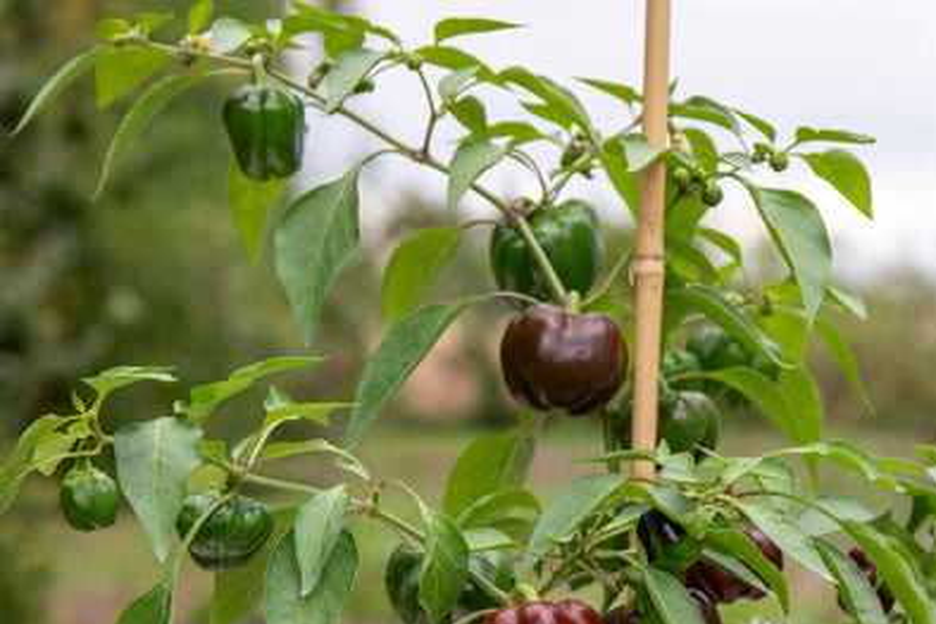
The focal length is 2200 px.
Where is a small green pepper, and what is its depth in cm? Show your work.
Position in the image: (558, 244)
Edge pixels: (491, 270), (601, 232)
Size in the image = sqrt((601 - 491)^2 + (270 - 232)^2) = 116 px
Physical size: about 4.8 cm
Depth = focal length * physical size / size in the image = 2200 * 4.8 / 116 = 91.0 cm
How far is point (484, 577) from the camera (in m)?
0.860
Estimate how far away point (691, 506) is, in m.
0.792
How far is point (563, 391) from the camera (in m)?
0.850
